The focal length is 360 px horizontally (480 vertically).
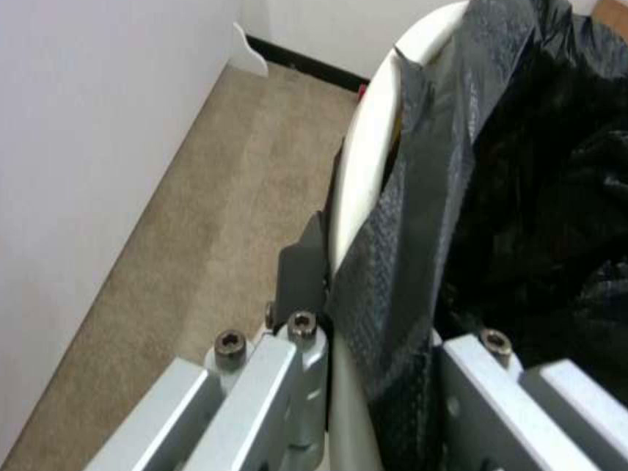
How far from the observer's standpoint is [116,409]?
472mm

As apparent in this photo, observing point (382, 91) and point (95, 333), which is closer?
point (382, 91)

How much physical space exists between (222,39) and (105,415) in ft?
2.265

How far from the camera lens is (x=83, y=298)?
0.492m

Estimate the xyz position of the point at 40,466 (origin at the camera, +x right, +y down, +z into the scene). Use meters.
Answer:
(-0.320, 0.203, 0.406)

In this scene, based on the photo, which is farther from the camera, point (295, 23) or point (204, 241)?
point (295, 23)

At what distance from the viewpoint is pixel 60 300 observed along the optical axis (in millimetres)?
437

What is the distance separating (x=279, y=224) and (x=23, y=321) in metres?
0.483

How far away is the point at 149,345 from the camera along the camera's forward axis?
1.764 ft

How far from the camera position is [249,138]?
36.52 inches

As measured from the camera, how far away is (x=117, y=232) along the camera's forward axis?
1.826 ft

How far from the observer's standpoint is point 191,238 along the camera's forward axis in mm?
689

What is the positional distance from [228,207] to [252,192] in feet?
0.233

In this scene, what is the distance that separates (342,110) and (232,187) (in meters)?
0.496

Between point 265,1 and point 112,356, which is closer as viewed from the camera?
point 112,356

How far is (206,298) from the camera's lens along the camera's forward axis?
625mm

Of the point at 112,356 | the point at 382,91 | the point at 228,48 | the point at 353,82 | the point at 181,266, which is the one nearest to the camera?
the point at 382,91

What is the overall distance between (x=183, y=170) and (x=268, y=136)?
10.25 inches

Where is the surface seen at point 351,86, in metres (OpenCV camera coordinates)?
(0.129, -0.384, 1.241)

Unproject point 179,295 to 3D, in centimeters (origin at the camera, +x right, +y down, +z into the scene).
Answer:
(-23.2, 7.7, 61.1)

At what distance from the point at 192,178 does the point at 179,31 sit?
0.792ft

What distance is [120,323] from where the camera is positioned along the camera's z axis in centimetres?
53.7

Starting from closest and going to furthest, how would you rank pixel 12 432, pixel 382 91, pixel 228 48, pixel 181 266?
1. pixel 382 91
2. pixel 12 432
3. pixel 181 266
4. pixel 228 48
